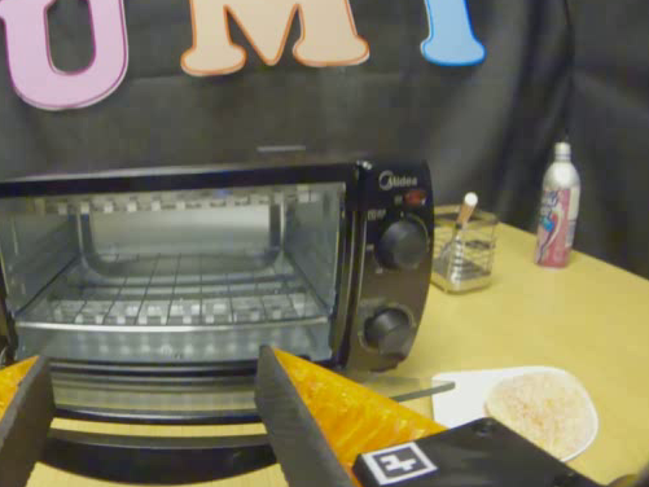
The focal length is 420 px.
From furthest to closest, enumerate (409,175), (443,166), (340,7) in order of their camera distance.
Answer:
(443,166) → (340,7) → (409,175)

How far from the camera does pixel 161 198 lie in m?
0.250

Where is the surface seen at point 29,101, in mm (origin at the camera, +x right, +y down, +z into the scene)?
(-555, -318, 630)

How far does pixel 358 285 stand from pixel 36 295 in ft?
0.839

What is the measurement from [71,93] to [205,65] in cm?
26.9

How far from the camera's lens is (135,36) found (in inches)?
25.09

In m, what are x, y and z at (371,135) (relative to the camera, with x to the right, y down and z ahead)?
(0.100, -0.231, 0.802)

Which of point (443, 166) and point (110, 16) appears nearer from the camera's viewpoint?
point (110, 16)

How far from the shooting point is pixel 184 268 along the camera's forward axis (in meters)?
0.451

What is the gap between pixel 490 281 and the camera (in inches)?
22.18

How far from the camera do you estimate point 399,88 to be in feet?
2.577

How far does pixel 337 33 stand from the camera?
2.359 feet

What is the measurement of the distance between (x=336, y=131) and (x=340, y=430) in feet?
2.421

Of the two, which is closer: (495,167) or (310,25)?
(310,25)

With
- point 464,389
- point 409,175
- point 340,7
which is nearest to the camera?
point 409,175

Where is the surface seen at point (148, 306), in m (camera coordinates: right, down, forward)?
(-0.155, 0.068, 0.357)

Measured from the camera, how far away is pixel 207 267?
460 mm

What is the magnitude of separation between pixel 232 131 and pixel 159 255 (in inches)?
14.31

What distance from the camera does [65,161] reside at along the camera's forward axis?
0.688 m

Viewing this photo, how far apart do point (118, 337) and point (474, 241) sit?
1.418ft

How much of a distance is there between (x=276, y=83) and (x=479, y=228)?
46.6 cm

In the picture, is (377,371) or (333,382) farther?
(377,371)

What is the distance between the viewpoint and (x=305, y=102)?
2.462ft
